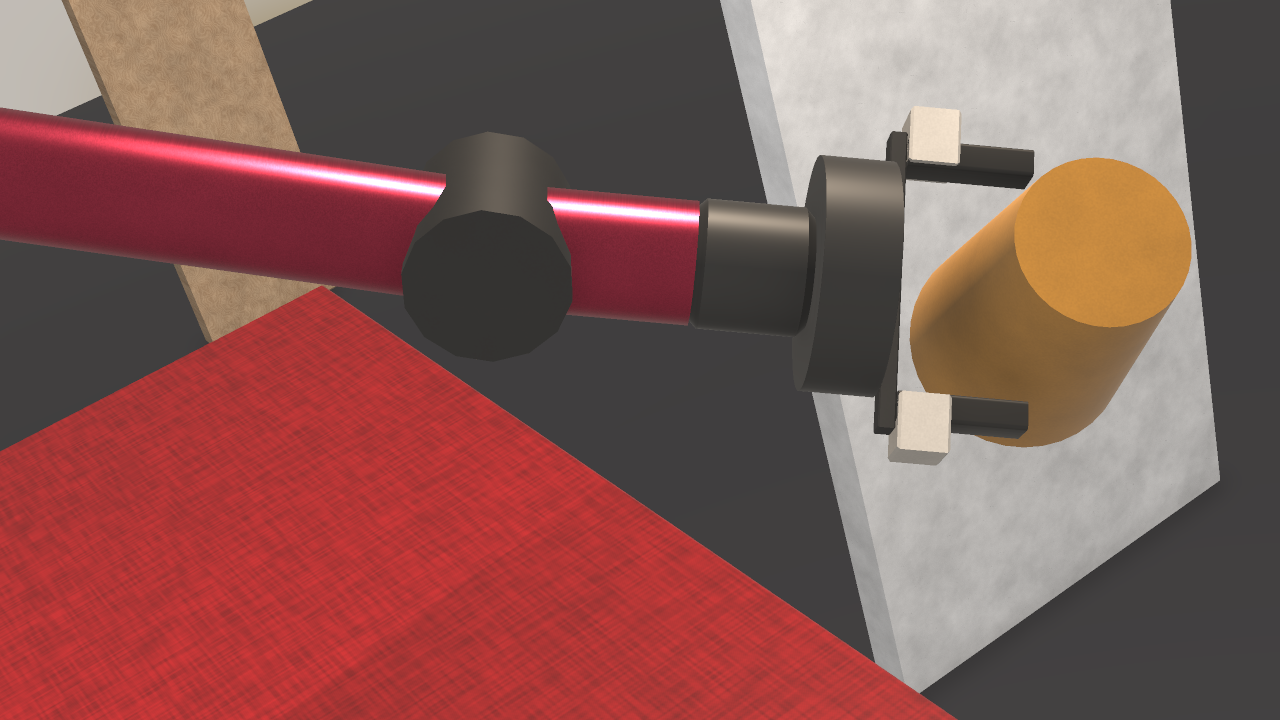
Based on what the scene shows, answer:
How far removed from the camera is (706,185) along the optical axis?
3603mm

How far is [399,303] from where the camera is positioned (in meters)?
3.500

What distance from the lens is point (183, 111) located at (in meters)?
3.336

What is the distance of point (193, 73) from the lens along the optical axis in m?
3.324

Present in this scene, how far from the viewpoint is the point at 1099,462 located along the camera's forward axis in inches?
92.31

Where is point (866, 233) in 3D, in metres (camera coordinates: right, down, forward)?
(0.074, -0.041, 0.617)

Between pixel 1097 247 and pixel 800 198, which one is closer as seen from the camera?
pixel 1097 247

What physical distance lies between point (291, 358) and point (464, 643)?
431 millimetres

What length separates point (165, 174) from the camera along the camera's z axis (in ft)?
2.016

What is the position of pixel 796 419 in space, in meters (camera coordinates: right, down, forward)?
(0.236, 0.090, 2.863)

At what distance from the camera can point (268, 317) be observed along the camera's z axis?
1561 mm

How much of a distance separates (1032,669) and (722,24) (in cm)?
229.7

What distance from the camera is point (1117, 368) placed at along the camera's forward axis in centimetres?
63.9

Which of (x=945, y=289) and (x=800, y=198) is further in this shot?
(x=800, y=198)

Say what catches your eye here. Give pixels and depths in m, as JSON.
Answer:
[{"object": "cup", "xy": [1055, 296], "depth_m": 0.597}]

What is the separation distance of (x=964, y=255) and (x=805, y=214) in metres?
0.061

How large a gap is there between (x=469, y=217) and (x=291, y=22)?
4562 mm

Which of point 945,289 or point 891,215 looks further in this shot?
point 945,289
